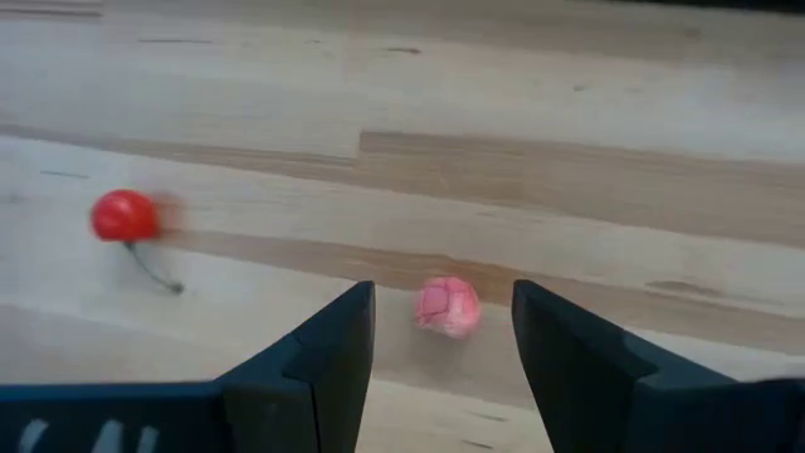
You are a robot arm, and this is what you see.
> How much is the width of the small pink fruit? Tell me briefly.
That'd be about 2.8 cm.
> Give an estimate of the distance between the small pink fruit at (448, 306) and the red cherry at (123, 215). Tell me briefly.
roughly 15.9 cm
> Tell me the distance between the camera and the red cherry. Tell me briefly.
It's about 19.4 cm away.
